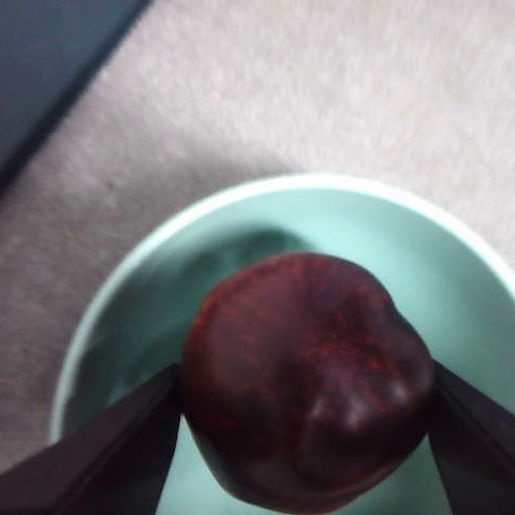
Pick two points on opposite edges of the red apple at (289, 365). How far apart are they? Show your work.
Physical size ≈ 5.3 cm
Edges: (230, 276), (370, 486)
Size in the image = sqrt((370 - 230)^2 + (486 - 276)^2) = 252 px
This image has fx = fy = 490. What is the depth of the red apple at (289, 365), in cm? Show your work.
Depth = focal length * physical size / size in the image = 490 * 5.3 / 252 = 10.3 cm
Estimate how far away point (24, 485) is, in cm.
7.3
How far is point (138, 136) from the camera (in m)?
0.18
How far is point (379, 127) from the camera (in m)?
0.19
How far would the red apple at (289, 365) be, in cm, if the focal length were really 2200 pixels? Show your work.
Depth = focal length * physical size / size in the image = 2200 * 5.3 / 252 = 46.3 cm
